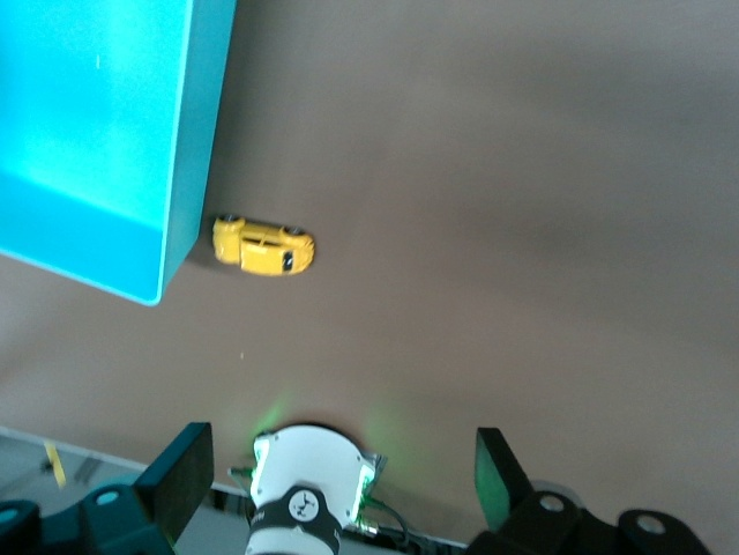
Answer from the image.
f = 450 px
In the camera image, does the yellow beetle car fail to be on the gripper's left? -> no
In the camera's view, shifting the gripper which way, right or left, would narrow the sideways gap to the yellow beetle car? -> left
